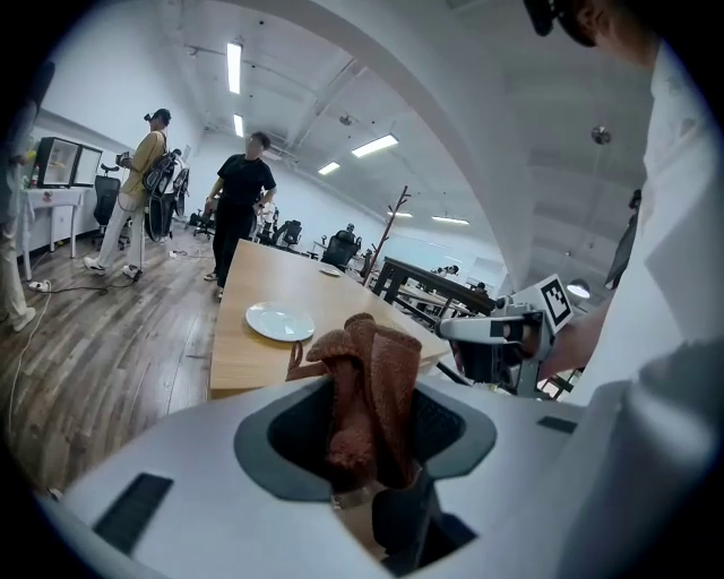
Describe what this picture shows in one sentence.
A gripper holds a brown cloth near a wooden table with a white plate on it, while people stand in a bright room with office chairs in the background.
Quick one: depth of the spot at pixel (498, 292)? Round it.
about 4.2 meters
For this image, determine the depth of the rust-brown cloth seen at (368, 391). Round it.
about 0.1 meters
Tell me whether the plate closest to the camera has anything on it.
The plate is empty.
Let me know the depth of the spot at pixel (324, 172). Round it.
about 4.5 meters
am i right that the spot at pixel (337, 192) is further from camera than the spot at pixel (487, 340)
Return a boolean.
true
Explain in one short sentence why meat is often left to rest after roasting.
Resting helps the meat keep its juices when it is cut.
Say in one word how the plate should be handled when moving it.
Gently
